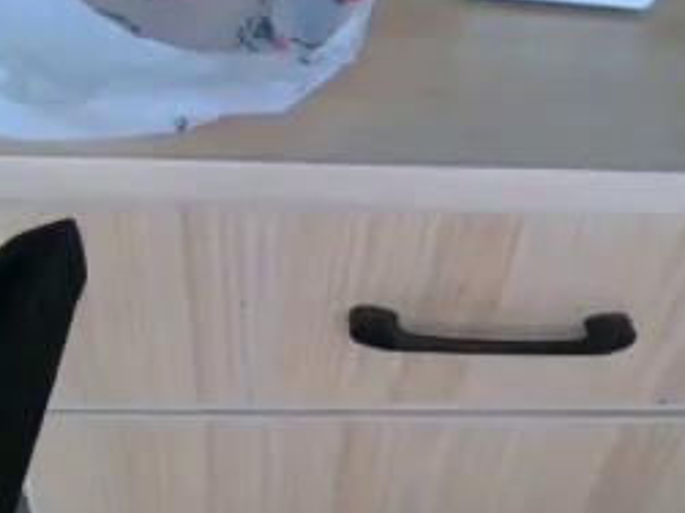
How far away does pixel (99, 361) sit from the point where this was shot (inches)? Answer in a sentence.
I'd say 16.7 inches.
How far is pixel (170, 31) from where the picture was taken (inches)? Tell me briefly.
Roughly 16.5 inches from the viewpoint.
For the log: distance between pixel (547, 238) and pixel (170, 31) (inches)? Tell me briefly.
Roughly 7.7 inches in a straight line.
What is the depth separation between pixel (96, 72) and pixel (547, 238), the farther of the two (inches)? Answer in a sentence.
Depth difference is 3.1 inches.
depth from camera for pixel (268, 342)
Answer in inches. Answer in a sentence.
Pixel (268, 342) sits about 16.5 inches away.
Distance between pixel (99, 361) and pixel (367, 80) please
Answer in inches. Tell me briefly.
About 7.1 inches.
